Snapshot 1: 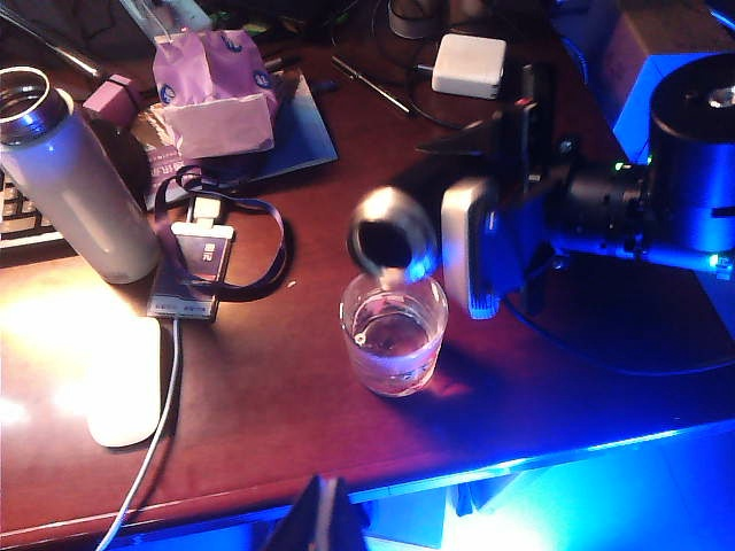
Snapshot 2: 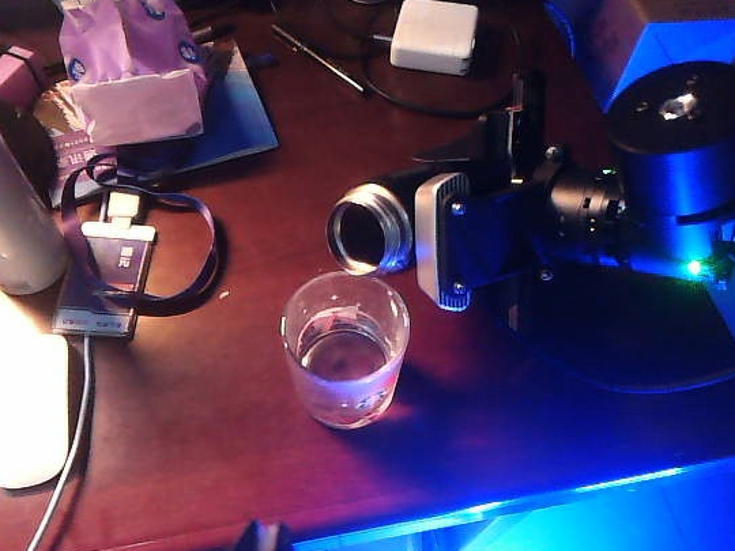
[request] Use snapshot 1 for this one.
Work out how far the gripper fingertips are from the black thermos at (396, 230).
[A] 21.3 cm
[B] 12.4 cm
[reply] A
